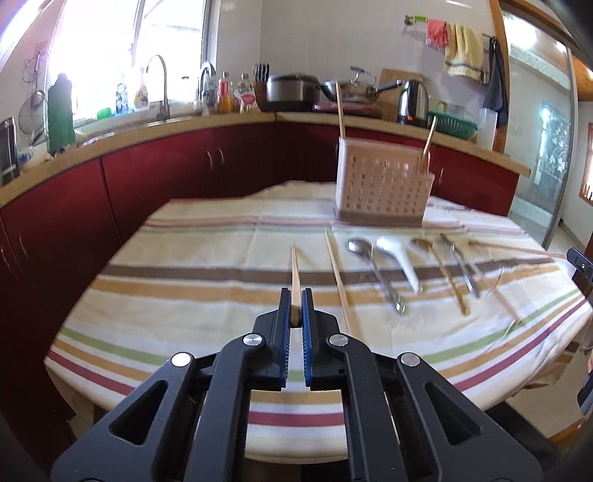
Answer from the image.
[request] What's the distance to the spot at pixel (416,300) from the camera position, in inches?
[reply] 9.8 in.
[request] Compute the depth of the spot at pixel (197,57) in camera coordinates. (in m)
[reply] 1.063 m.
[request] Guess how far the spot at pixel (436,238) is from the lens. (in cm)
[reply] 37.6 cm.
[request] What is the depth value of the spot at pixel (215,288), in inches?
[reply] 10.2 in.
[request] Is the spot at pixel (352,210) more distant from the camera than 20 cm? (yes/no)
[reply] Yes.
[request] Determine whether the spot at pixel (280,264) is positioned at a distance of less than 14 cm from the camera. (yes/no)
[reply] No.
